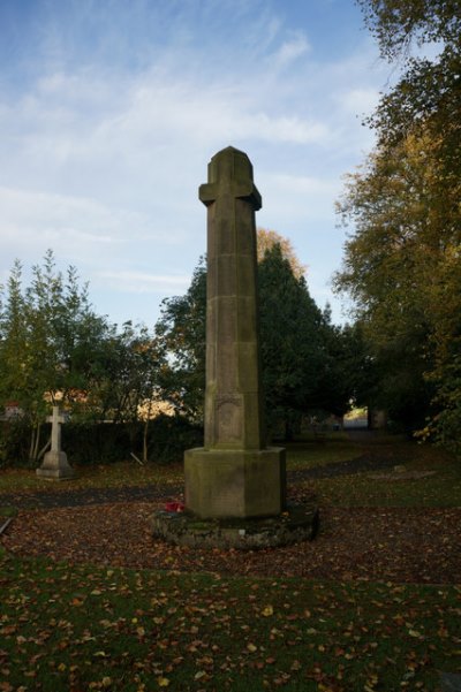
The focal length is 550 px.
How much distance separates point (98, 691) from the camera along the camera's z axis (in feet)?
13.9

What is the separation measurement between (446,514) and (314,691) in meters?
7.35

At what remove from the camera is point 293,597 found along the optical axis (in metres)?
6.14

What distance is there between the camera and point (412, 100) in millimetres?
12086

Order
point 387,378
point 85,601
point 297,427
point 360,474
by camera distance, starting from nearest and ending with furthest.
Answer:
point 85,601 < point 360,474 < point 387,378 < point 297,427

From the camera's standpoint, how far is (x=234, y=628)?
5.36 metres

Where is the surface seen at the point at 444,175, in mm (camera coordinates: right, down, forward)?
(4664, -3721, 12031)

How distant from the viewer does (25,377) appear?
765 inches

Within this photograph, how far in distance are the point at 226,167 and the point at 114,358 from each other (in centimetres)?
1373

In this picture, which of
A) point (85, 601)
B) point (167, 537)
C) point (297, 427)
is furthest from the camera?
point (297, 427)

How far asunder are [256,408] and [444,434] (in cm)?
597

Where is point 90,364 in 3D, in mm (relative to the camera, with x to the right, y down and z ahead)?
(-5610, 739, 22094)

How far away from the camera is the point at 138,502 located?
12.9 m

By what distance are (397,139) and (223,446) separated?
8.80 m

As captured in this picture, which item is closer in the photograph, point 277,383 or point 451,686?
point 451,686

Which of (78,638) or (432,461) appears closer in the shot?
(78,638)

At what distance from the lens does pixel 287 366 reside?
2420 cm

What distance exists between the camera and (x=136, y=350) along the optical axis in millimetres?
22406

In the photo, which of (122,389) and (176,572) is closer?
(176,572)

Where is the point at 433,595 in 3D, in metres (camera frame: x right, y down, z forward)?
(2.26, 2.78, 6.12)

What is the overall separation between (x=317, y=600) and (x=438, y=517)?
5.30m

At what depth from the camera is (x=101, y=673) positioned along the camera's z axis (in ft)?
14.7

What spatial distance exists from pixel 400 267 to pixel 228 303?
20.1 metres
